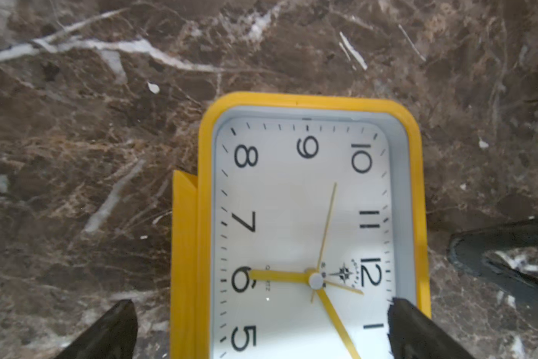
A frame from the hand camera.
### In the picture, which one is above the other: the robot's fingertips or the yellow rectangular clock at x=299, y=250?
The yellow rectangular clock at x=299, y=250 appears above the robot's fingertips in the picture.

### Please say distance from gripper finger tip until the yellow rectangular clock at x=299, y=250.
The gap between the jaw tips and the yellow rectangular clock at x=299, y=250 is about 1.2 inches.

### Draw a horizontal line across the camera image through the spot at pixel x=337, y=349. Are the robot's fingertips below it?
No.

